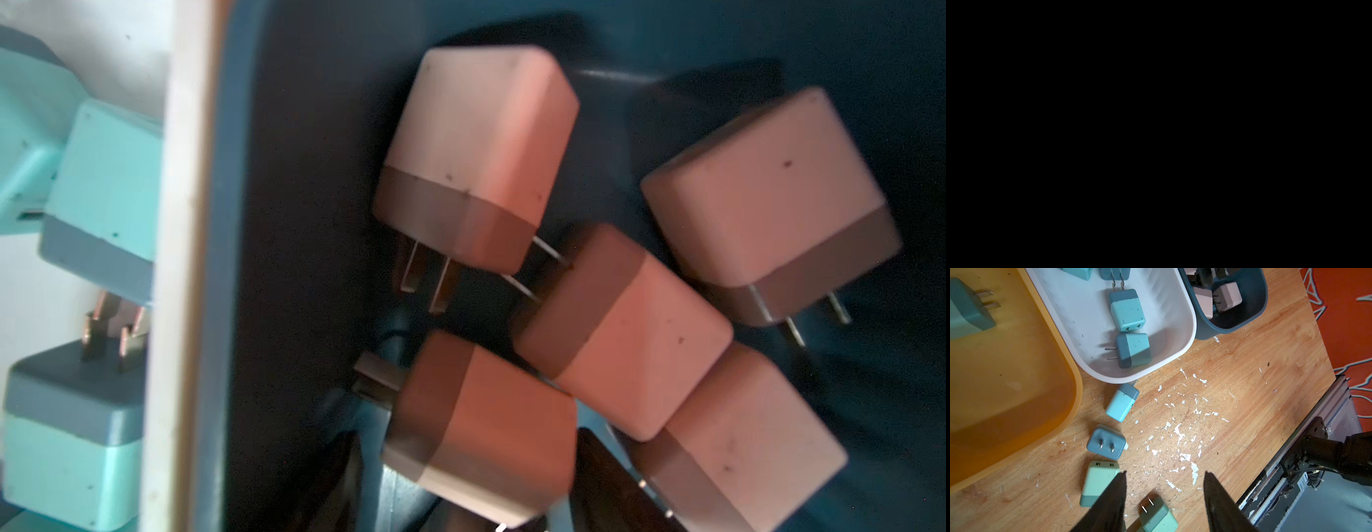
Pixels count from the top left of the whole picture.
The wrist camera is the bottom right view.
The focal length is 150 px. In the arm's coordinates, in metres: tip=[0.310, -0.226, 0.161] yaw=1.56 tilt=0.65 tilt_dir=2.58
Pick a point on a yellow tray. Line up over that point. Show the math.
Yellow tray: pixel (1019, 395)
Going straight down, the gripper lands at: (1128, 438)
Gap right in the image ~ -0.134 m
Gap up in the image ~ 0.058 m
Image right, in the arm's axes = (cos(yaw), sin(yaw)) = (cos(1.56), sin(1.56)) = (0.011, 1.000)
Image up, in the arm's axes = (-sin(yaw), cos(yaw)) = (-1.000, 0.011)
Move = gap right * image right + gap up * image up = -0.134 * (0.011, 1.000) + 0.058 * (-1.000, 0.011) = (-0.059, -0.133) m
Goal = tip + move = (0.310, -0.226) + (-0.059, -0.133) = (0.251, -0.359) m
Length of the move = sqrt((-0.059)**2 + (-0.133)**2) = 0.145 m
Lined up before moving (within 0.02 m)? 0.145 >= 0.02, so no
